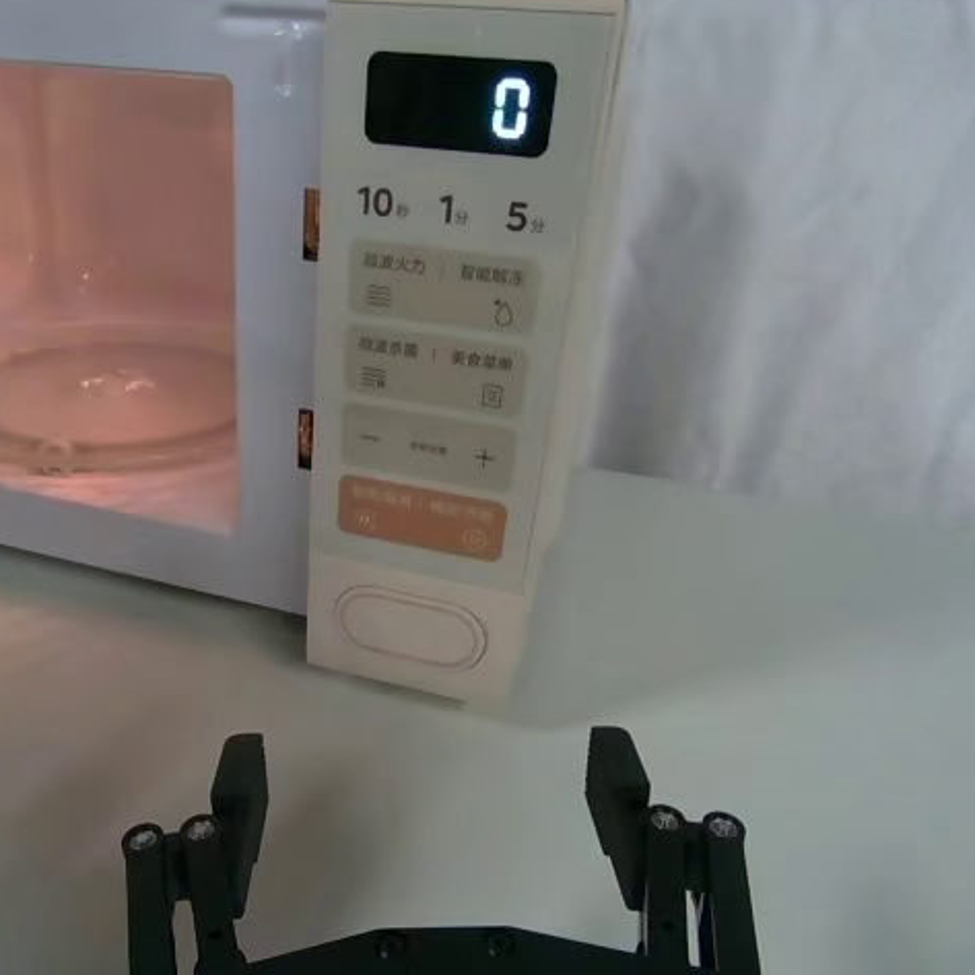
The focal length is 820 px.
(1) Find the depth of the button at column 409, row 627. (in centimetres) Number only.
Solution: 30.2
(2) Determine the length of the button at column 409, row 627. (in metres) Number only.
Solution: 0.057
